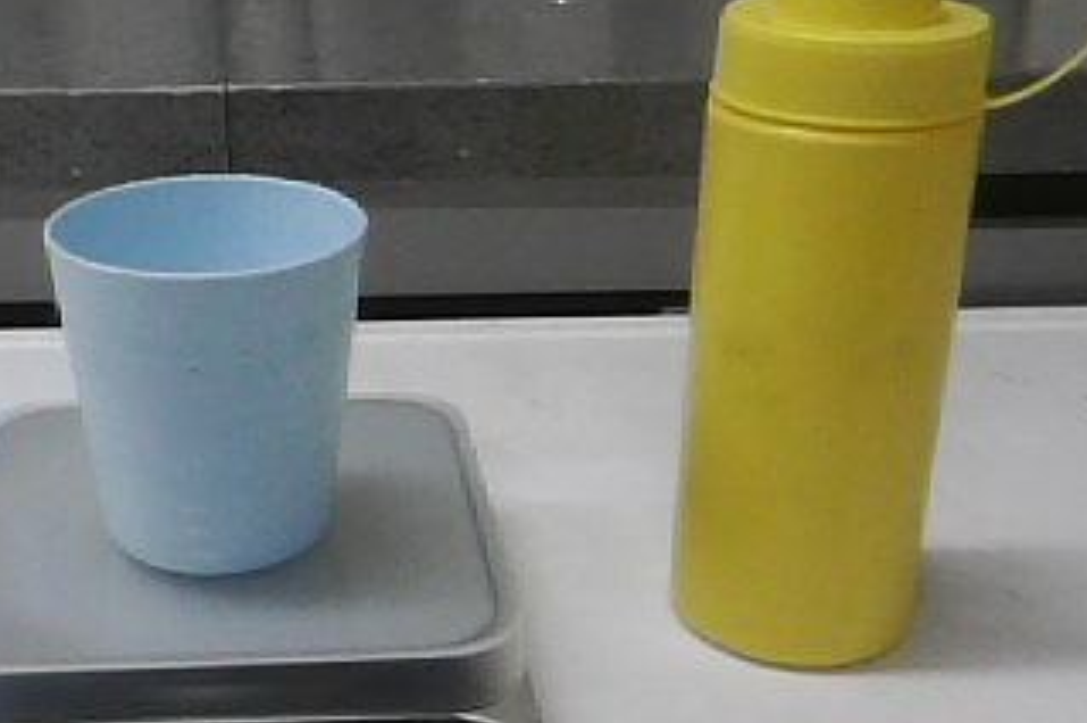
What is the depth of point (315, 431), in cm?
39.5
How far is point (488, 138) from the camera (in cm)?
63.3
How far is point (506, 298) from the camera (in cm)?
67.6
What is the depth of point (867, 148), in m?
0.38
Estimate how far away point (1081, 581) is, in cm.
47.4
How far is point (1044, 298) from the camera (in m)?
0.68
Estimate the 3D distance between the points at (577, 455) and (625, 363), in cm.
8.7
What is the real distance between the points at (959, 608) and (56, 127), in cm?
36.3
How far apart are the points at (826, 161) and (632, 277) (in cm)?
29.1
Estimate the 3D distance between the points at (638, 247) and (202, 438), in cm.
33.1
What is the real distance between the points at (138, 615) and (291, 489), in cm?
5.2
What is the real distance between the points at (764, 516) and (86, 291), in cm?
17.7
